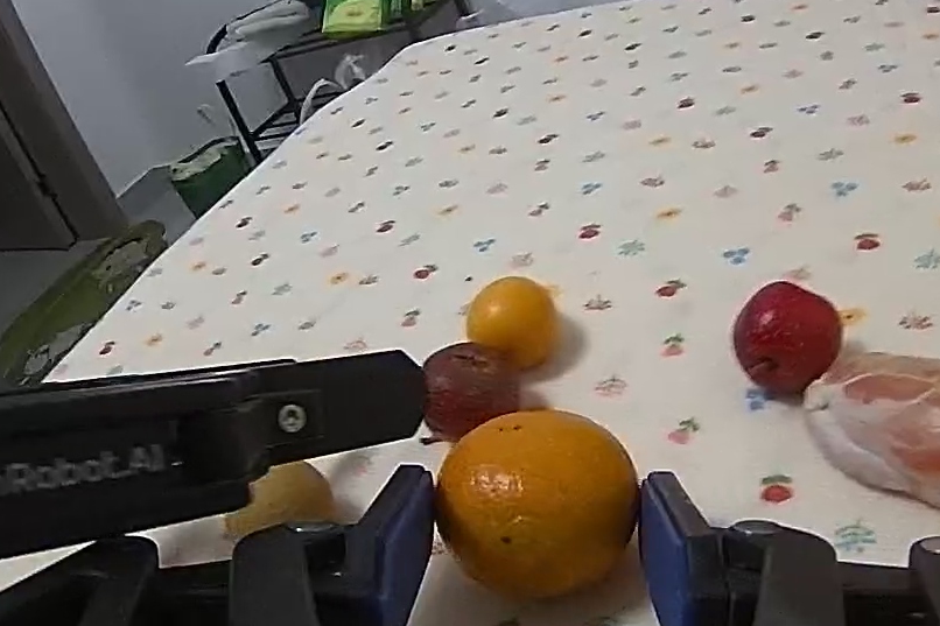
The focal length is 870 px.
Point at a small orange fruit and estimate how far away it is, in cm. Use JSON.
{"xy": [513, 313], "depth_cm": 22.5}
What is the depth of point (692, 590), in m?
0.10
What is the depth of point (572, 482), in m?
0.13
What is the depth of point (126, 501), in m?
0.10
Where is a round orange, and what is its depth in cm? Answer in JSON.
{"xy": [539, 491], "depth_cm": 12.9}
